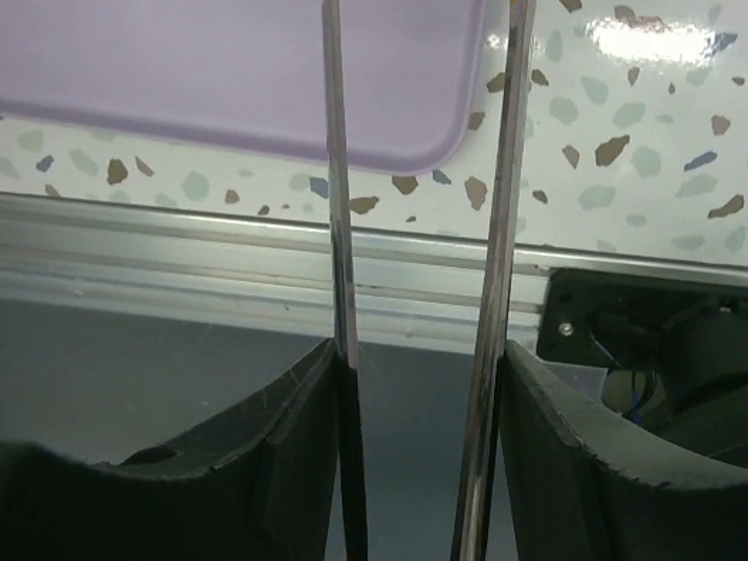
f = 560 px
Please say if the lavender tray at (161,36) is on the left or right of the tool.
Left
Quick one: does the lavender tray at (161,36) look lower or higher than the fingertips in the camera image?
Higher
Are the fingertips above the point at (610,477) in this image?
Yes
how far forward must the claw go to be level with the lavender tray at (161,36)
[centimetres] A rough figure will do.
19 cm
